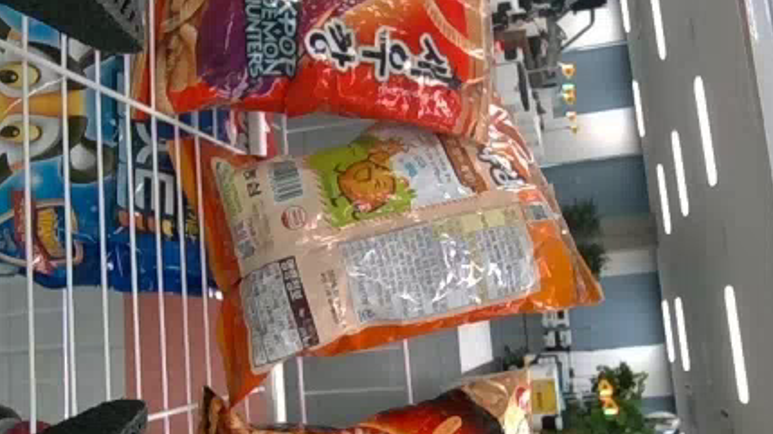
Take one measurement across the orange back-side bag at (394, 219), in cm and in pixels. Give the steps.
Physical size ≈ 21.3 cm
Edges: (212, 269), (543, 179)
Size in pixels = sqrt((543 - 212)^2 + (269 - 179)^2) = 343 px
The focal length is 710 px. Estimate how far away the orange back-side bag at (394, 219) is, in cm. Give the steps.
Distance from the camera = focal length * physical size / size in pixels = 710 * 21.3 / 343 = 44.1 cm
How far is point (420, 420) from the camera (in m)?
0.41
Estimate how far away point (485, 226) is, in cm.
42.6
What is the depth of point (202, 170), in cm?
43.5
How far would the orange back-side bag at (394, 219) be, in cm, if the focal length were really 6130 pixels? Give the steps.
Distance from the camera = focal length * physical size / size in pixels = 6130 * 21.3 / 343 = 380.7 cm
